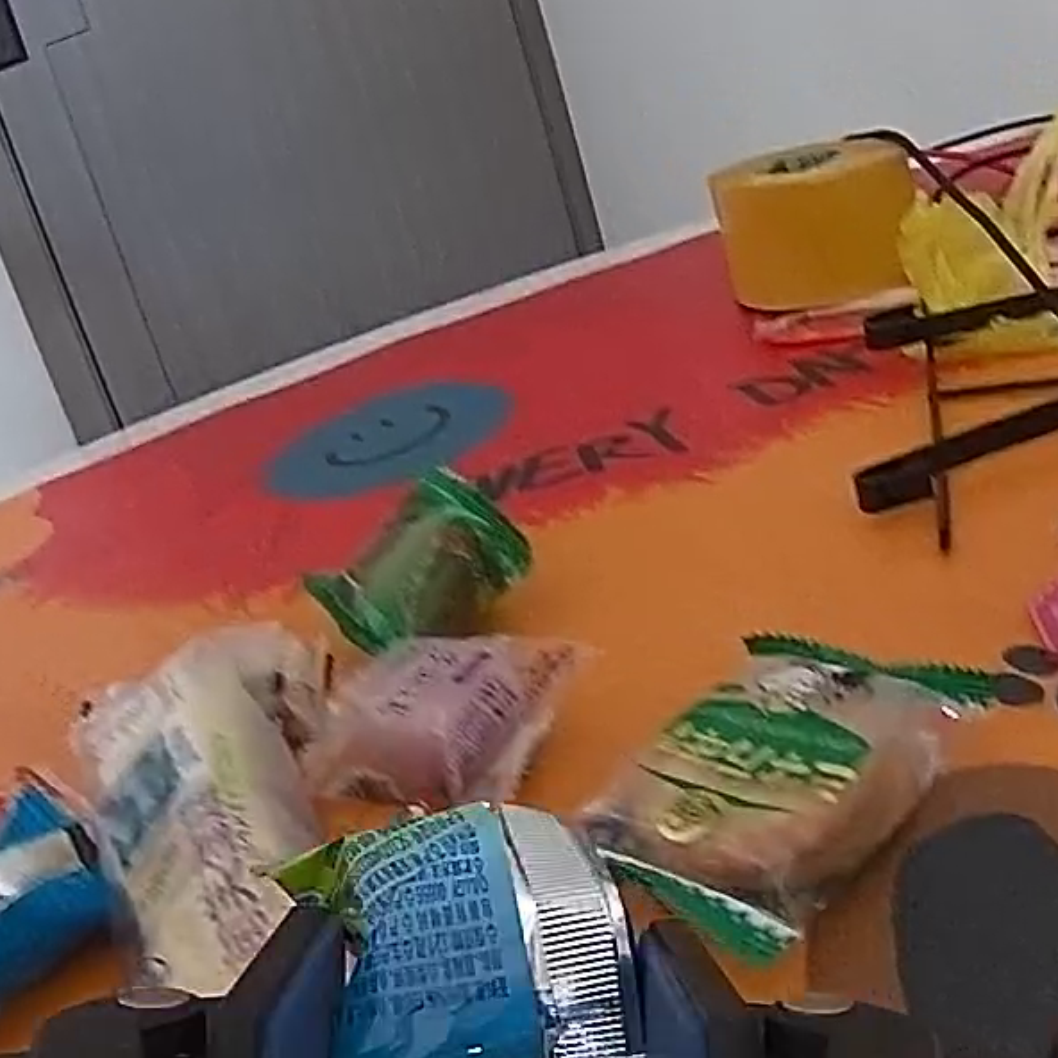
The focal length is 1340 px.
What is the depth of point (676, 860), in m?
0.237
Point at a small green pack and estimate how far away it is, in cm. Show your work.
Location: (431, 560)
Edges: (351, 642), (501, 510)
Apparent size = √((501 − 351)² + (642 − 510)²) = 200 px
Actual size ≈ 5.1 cm
Depth = focal length × actual size / apparent size = 1340 × 5.1 / 200 = 34.2 cm
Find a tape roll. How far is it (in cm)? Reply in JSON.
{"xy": [815, 220], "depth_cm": 46.8}
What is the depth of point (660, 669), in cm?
32.0
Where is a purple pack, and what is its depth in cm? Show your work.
Location: (449, 703)
Edges: (323, 713), (550, 727)
Apparent size = √((550 − 323)² + (727 − 713)²) = 227 px
Actual size ≈ 5.1 cm
Depth = focal length × actual size / apparent size = 1340 × 5.1 / 227 = 30.1 cm
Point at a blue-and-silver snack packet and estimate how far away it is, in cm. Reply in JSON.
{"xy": [476, 980], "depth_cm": 12.5}
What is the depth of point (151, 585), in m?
0.443
